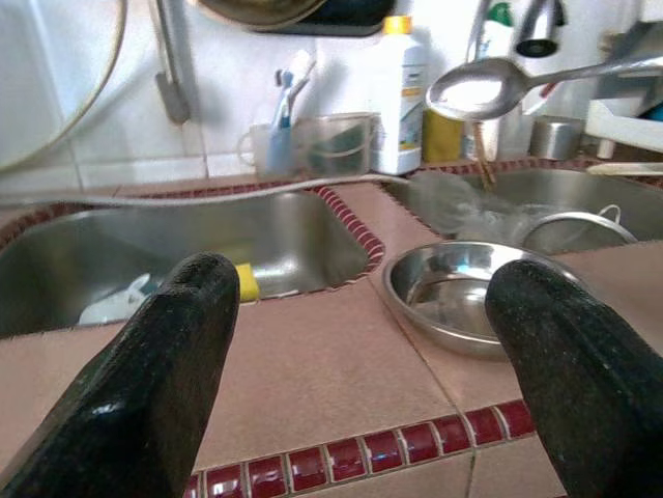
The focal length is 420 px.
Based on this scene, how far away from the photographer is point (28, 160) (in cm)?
60.1

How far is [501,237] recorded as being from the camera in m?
0.676

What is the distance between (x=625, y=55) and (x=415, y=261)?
67.7 centimetres

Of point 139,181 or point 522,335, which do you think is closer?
point 522,335

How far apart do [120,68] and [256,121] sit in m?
0.202

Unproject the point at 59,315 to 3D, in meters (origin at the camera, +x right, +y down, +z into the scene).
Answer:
(-0.354, 0.089, 0.539)

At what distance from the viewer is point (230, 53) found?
62.0 centimetres

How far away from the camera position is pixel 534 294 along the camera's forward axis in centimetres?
8.5

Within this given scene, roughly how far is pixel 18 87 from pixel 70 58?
0.081 meters

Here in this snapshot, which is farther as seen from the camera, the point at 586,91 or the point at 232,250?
the point at 586,91

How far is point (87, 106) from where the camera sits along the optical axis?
0.581m

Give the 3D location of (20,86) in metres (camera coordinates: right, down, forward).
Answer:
(-0.426, -0.219, 0.569)

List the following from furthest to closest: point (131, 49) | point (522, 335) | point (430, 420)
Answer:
point (131, 49) → point (430, 420) → point (522, 335)

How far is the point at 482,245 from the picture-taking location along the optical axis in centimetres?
34.9

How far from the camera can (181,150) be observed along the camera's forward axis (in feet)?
2.149

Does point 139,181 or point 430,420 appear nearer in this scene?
point 430,420

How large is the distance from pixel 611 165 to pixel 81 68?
0.808 meters

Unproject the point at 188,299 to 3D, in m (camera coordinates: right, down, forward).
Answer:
(-0.027, 0.010, 0.077)

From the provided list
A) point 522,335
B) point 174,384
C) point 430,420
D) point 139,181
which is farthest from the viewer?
point 139,181

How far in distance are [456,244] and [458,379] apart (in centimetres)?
13.4

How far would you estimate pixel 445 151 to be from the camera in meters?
0.734

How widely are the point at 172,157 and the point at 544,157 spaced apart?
2.113ft

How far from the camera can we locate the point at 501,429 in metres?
0.223
